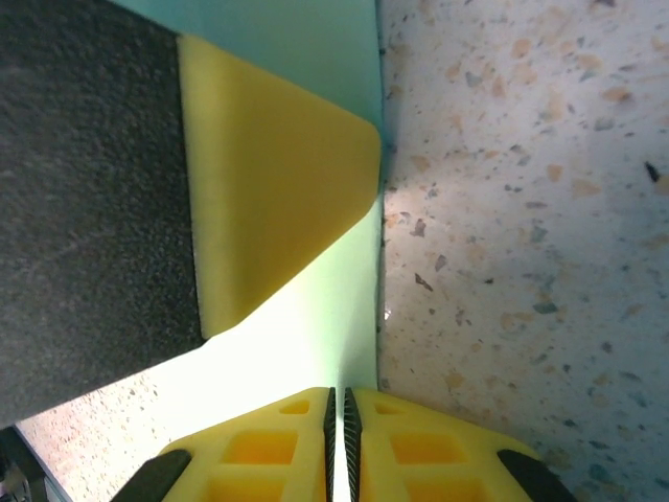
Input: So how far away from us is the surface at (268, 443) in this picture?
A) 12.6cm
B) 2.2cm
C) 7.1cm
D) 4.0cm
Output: C) 7.1cm
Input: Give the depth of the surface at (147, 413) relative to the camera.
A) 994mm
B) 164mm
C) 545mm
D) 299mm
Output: B) 164mm
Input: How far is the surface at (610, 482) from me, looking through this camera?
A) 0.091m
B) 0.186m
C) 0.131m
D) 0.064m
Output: D) 0.064m
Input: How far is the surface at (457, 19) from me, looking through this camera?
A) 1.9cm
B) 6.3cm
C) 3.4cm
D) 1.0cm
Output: B) 6.3cm
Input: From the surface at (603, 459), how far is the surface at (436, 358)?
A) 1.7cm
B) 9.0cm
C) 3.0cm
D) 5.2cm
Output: C) 3.0cm
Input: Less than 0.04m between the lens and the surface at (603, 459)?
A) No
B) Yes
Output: A) No
